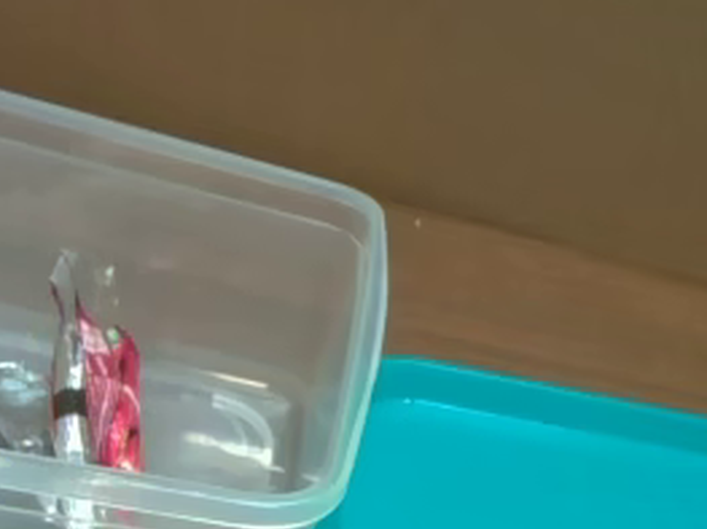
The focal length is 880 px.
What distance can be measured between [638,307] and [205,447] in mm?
327

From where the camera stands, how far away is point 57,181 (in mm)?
348

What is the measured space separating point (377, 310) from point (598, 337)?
280mm

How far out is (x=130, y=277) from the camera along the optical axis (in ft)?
1.197

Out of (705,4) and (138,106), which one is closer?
(705,4)

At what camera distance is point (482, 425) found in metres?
0.404

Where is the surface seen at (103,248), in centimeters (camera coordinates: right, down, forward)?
(-9.1, -0.5, 35.9)

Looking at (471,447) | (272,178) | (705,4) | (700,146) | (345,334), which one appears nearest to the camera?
(345,334)

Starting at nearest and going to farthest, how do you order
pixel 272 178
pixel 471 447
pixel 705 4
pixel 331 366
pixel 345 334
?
pixel 345 334 → pixel 331 366 → pixel 272 178 → pixel 471 447 → pixel 705 4

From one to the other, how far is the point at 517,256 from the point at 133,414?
326 millimetres

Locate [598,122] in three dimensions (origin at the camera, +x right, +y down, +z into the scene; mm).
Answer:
(164, -97, 578)

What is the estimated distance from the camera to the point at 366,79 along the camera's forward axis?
584 millimetres

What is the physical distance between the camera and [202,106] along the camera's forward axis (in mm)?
605

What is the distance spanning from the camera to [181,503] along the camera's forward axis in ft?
0.623

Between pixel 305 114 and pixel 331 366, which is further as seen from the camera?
pixel 305 114

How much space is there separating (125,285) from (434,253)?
239mm

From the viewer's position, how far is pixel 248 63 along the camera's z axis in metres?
0.589

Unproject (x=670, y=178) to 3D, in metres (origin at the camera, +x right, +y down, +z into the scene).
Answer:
(0.221, -0.062, 0.589)

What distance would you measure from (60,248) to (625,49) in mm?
366

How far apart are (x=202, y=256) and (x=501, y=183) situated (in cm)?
30.0

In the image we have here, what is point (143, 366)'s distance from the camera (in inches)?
14.97

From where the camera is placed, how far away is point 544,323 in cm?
51.4

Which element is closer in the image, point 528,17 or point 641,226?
point 528,17
